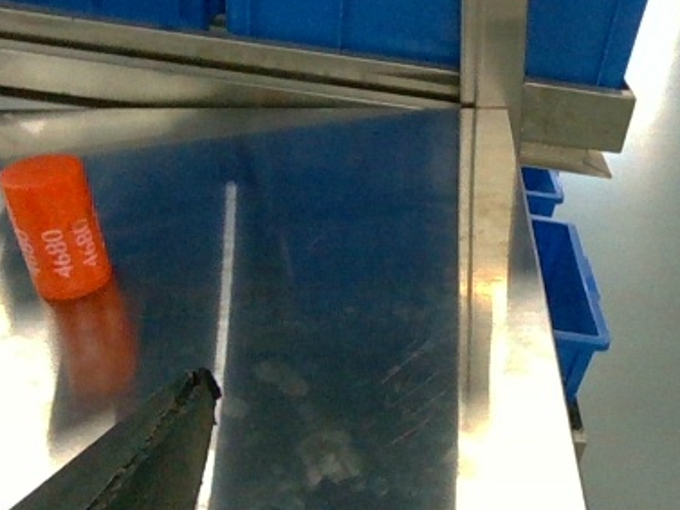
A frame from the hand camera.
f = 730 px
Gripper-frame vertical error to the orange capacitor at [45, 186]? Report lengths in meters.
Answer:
0.122 down
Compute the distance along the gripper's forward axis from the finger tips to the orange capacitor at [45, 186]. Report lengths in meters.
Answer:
0.301
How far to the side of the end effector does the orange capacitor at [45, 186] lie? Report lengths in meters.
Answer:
0.242 left
